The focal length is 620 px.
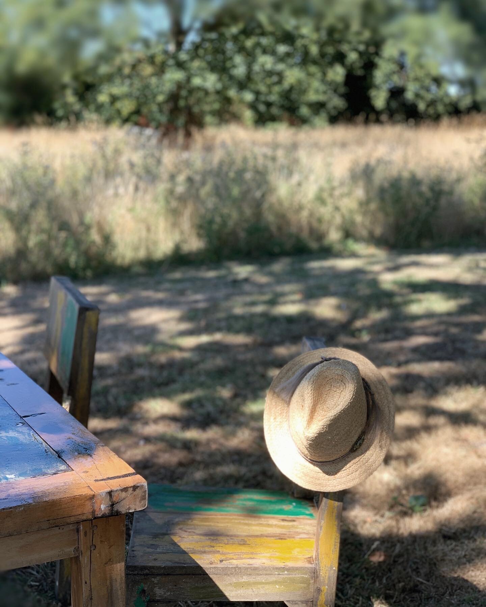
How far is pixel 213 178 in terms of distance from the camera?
8133 millimetres

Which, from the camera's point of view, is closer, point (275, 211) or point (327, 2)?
point (327, 2)

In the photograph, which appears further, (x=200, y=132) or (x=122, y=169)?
(x=200, y=132)

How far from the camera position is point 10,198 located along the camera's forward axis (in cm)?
675

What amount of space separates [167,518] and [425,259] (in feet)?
20.5

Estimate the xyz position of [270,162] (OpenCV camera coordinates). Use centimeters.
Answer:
(40, -201, 880)

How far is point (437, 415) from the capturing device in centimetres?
365

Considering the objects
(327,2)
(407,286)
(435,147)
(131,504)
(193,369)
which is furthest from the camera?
(435,147)

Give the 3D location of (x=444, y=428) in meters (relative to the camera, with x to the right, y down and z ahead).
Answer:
(1.13, 0.71, 3.49)

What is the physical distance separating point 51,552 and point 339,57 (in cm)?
163

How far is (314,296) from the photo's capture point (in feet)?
19.3

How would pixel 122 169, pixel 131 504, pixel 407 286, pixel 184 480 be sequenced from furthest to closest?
pixel 122 169
pixel 407 286
pixel 184 480
pixel 131 504

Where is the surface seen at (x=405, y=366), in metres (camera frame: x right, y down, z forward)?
(1.14, 0.44, 4.37)

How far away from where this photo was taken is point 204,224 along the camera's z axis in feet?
25.0

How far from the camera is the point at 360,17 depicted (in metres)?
0.45

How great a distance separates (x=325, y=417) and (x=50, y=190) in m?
6.04

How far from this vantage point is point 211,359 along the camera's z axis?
4461mm

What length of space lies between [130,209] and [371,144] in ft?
18.6

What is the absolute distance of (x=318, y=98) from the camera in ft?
59.4

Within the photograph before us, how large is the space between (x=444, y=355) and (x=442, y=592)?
8.05 feet

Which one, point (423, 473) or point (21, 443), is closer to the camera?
point (21, 443)

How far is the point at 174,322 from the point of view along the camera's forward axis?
206 inches

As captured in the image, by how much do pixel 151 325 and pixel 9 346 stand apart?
113 cm
